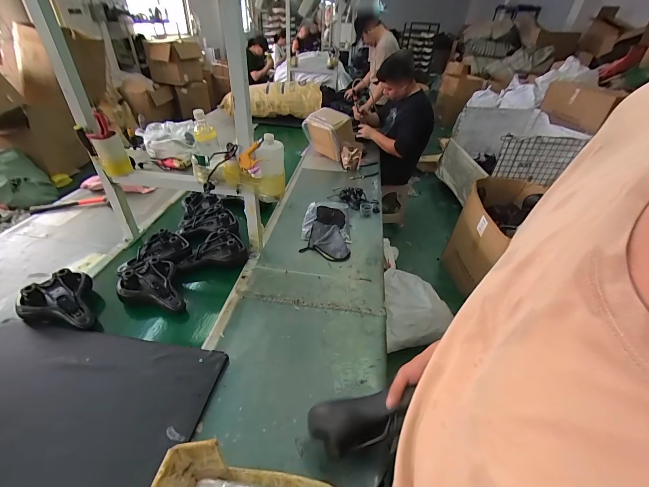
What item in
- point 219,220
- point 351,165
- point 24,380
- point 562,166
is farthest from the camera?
point 562,166

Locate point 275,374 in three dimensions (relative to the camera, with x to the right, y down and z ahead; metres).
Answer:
(-0.133, 0.351, 0.807)

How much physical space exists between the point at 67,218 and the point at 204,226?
0.618m

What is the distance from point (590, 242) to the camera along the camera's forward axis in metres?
0.192

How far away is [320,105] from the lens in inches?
97.52

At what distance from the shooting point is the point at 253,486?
57.7 centimetres

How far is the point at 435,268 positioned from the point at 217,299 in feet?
5.121

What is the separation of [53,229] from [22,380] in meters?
0.766

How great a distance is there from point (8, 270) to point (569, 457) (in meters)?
1.523

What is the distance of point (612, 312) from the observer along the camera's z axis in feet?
0.518

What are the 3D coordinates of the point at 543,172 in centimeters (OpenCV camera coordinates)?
(168.2, -54.6, 230.2)

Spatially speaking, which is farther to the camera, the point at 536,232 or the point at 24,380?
the point at 24,380

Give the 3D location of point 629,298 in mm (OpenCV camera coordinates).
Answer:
(156, 28, 153)

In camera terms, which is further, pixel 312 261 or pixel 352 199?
pixel 352 199

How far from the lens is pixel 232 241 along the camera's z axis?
110.2cm

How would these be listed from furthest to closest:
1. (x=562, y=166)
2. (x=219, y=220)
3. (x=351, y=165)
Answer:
1. (x=562, y=166)
2. (x=351, y=165)
3. (x=219, y=220)

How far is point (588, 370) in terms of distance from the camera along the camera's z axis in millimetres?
159

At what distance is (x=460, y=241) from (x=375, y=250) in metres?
0.877

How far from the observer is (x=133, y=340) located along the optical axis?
844 mm

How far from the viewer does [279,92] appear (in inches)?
91.41

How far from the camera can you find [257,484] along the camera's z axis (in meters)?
0.575

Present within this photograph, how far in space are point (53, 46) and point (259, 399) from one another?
1146mm
